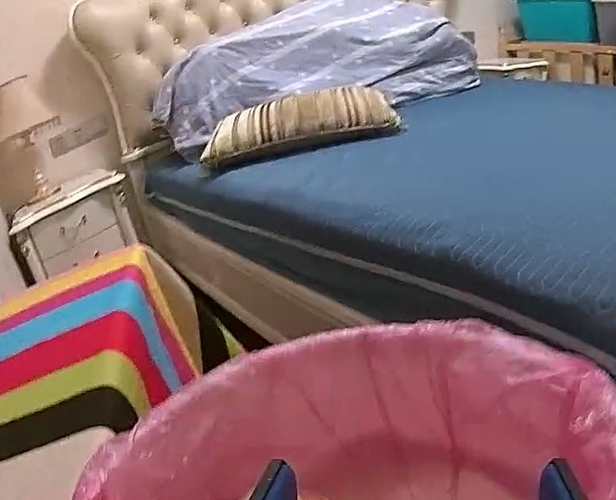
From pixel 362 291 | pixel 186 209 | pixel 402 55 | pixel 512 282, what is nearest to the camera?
pixel 512 282

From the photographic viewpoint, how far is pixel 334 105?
1.366m

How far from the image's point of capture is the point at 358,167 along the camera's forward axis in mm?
1106

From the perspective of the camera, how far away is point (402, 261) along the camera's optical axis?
746 mm

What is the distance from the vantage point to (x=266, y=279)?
45.14 inches

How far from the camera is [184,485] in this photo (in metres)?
0.219

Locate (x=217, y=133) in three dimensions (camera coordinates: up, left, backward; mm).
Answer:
(343, 271, -1441)

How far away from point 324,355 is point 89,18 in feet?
6.731

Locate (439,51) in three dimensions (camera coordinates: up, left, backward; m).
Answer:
(0.843, -0.499, -1.945)

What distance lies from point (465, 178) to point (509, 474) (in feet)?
2.428

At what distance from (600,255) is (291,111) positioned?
39.53 inches

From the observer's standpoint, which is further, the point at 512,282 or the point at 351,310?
the point at 351,310

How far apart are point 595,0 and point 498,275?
2814 mm

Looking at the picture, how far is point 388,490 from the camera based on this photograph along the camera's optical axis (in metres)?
0.270

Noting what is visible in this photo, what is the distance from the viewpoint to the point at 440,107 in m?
1.633

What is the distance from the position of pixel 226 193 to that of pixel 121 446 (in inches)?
44.08

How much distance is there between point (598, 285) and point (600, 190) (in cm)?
31.2

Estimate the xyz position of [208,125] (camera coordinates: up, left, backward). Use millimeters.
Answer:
(433, 352, -1690)

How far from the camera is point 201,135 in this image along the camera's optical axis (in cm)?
168.7

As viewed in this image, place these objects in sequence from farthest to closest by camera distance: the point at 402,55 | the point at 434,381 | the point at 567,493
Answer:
the point at 402,55
the point at 434,381
the point at 567,493

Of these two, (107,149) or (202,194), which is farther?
(107,149)

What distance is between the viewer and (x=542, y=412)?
187 mm

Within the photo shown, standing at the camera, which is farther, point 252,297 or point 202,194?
point 202,194
